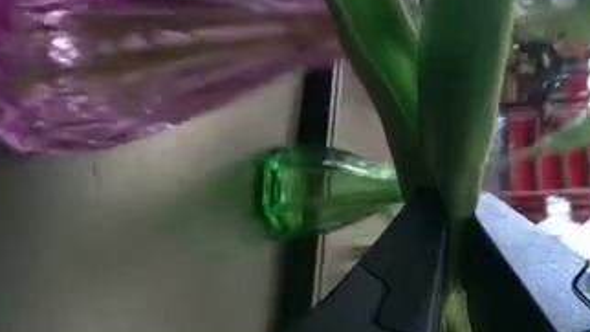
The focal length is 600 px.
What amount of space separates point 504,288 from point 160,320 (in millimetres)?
251

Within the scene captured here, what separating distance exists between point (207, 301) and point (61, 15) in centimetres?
18.8

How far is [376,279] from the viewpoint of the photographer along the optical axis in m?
0.070

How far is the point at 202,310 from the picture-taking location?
33.3 centimetres

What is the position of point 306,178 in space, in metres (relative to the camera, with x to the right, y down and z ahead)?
(0.009, 0.008, 0.396)

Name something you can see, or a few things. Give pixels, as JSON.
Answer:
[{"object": "smaller green glass vase", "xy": [328, 191]}]

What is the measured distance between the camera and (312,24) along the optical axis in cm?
18.2

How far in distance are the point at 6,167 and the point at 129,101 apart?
5.3 cm

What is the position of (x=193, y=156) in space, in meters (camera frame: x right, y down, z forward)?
(-0.052, -0.006, 0.332)

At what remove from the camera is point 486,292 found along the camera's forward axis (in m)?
0.082

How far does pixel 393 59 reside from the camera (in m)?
0.106

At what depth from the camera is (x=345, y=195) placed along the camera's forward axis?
0.391 meters

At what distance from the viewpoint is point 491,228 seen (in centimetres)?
8.3

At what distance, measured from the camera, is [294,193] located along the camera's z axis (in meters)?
0.396

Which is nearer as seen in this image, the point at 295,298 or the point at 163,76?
the point at 163,76

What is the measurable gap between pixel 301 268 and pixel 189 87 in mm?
251

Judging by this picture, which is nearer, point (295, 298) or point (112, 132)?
point (112, 132)

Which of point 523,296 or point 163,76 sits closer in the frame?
point 523,296
